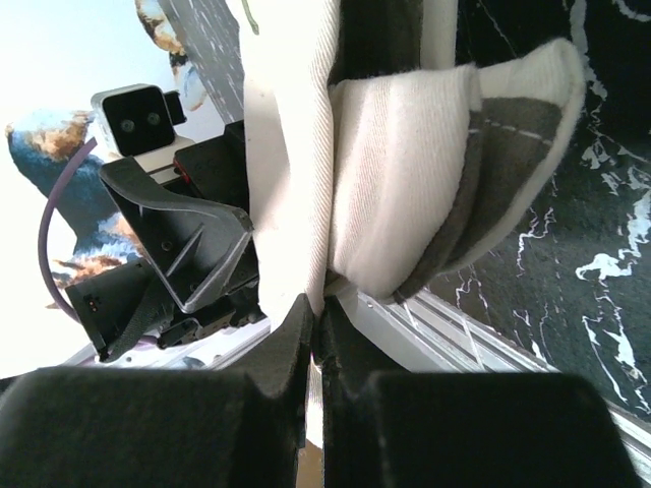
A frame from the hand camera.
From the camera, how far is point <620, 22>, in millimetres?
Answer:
91mm
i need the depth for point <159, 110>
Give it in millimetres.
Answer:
275mm
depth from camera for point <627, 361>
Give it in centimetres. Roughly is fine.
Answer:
15cm
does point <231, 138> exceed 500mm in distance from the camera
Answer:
No
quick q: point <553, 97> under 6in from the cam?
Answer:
Yes
